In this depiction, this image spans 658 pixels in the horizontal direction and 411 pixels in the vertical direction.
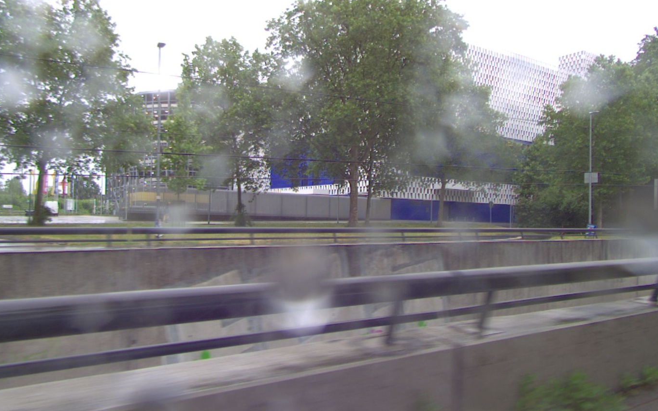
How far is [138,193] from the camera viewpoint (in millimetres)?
46571

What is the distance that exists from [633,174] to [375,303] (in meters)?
40.9

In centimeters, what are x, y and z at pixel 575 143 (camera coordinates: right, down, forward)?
(2184, -534, 4490)

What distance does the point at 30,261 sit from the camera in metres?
8.02

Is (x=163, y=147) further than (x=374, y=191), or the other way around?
(x=374, y=191)

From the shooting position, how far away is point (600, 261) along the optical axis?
19.9 meters

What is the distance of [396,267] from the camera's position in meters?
13.3

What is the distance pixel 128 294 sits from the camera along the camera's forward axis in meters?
9.06

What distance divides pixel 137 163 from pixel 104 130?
7.52 meters

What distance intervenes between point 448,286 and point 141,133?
85.4ft

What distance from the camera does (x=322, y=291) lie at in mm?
11823

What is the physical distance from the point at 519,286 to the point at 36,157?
104 feet

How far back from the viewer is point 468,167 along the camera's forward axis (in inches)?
2299

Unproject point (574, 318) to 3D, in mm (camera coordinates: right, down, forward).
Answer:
(8996, 4025, 18511)

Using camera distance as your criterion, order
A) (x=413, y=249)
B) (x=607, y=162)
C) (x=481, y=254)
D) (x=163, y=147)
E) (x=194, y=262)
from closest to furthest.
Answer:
(x=194, y=262) → (x=413, y=249) → (x=481, y=254) → (x=163, y=147) → (x=607, y=162)

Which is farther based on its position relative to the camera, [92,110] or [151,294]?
[92,110]

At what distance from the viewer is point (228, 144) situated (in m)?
39.6

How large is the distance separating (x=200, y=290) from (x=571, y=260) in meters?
14.5

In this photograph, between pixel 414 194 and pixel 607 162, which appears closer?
pixel 607 162

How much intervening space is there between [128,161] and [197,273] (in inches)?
1035

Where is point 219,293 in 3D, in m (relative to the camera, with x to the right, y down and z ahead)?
(-2.40, 1.85, 10.19)

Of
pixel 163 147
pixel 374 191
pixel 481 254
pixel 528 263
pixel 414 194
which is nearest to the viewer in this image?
pixel 481 254

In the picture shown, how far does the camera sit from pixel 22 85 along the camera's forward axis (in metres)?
26.2
